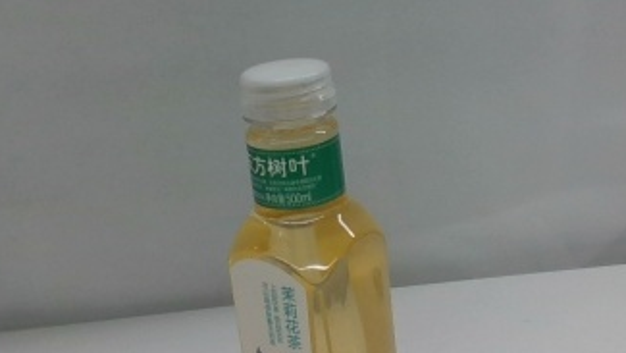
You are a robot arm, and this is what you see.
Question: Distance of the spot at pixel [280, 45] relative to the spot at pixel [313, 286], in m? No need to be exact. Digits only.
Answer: 0.25

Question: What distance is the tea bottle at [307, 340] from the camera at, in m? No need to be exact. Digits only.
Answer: 0.36

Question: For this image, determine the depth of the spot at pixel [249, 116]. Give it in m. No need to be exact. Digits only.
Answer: 0.35

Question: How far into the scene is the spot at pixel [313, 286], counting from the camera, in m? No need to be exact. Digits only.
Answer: 0.36

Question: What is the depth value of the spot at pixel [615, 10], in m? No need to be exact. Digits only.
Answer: 0.58

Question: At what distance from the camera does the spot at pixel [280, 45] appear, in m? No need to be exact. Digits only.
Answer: 0.57

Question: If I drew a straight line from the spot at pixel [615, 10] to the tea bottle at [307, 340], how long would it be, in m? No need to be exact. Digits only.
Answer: 0.34

